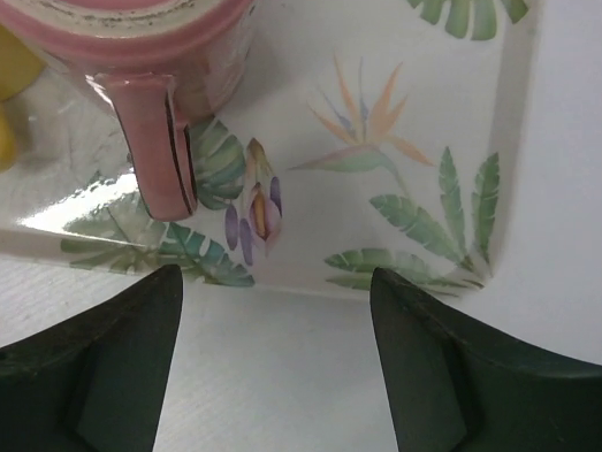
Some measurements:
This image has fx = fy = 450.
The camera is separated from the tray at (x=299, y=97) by 23.2 cm.
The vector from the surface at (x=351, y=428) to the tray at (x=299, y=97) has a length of 18.1 cm.
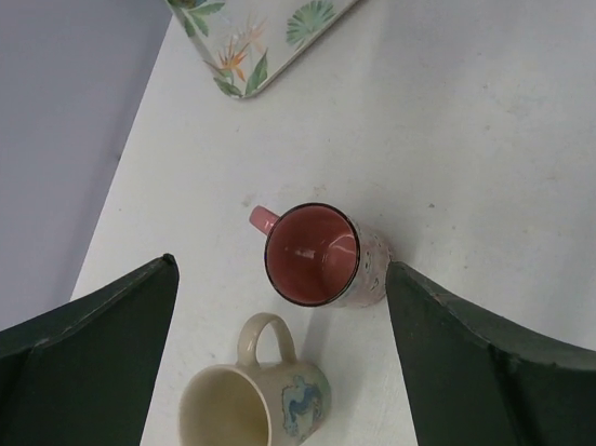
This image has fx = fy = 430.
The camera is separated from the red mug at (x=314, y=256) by 43.8 cm.
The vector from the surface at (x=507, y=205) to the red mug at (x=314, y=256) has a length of 19.1 cm.
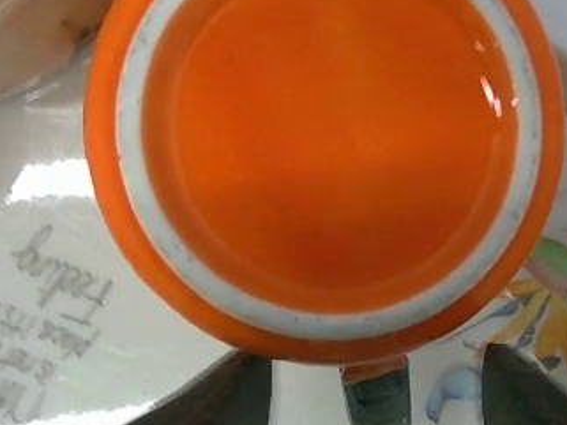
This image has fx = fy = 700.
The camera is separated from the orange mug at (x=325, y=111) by 11.4 cm.
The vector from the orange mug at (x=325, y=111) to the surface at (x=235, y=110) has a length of 1.4 cm.
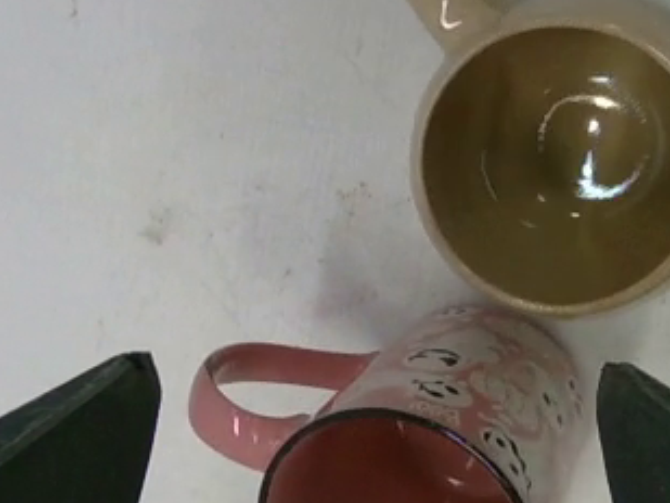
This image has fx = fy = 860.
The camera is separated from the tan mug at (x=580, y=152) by 30.3 cm.
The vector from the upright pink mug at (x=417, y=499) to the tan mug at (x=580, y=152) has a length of 14.8 cm.
